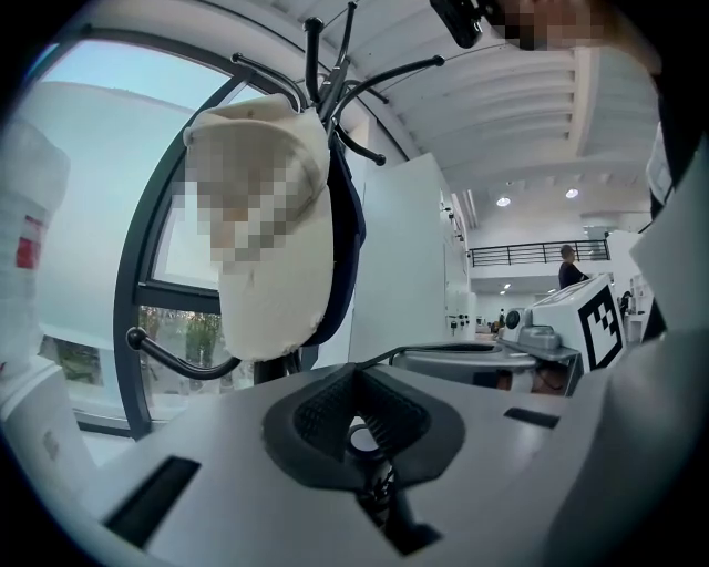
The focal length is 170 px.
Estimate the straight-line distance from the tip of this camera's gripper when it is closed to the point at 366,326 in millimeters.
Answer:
642

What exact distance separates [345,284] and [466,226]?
7.905 m

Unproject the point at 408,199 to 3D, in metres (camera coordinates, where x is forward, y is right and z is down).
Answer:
(0.697, 0.247, -0.379)

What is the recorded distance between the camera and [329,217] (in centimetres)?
12.0

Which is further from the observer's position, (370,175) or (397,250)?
(370,175)

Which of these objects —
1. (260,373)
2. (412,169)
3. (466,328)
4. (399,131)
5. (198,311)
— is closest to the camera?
(260,373)

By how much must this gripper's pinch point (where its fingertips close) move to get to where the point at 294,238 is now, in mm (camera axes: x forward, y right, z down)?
(0, -50, -84)

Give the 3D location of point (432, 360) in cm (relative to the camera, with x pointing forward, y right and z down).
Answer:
(9.9, 5.2, 5.2)

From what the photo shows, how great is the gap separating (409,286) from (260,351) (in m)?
0.601

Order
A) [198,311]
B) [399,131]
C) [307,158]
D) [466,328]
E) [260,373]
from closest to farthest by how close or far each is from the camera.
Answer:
[307,158], [260,373], [198,311], [466,328], [399,131]

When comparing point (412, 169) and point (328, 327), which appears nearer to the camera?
point (328, 327)

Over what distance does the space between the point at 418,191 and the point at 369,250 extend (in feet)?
1.177

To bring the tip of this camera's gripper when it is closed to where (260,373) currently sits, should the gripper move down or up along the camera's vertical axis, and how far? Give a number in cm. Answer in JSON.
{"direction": "down", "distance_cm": 2.9}

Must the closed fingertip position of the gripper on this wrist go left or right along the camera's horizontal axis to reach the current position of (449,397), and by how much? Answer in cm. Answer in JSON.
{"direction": "right", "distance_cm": 3.1}

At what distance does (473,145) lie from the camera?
4.313ft

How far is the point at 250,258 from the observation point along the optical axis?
10.6 centimetres

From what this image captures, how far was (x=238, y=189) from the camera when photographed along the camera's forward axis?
0.103 m

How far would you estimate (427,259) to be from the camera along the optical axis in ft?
1.981

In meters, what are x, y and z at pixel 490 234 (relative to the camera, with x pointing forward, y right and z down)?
(5.399, 5.370, -1.922)

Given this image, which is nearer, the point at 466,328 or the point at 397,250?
the point at 397,250

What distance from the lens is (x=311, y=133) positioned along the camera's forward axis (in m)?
0.097

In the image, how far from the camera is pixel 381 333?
678 mm

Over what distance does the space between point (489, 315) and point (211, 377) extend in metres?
6.908

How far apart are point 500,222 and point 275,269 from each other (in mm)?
8022

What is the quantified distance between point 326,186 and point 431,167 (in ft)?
2.586

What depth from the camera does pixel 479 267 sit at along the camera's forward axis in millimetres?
5544

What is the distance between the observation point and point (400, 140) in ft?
4.378
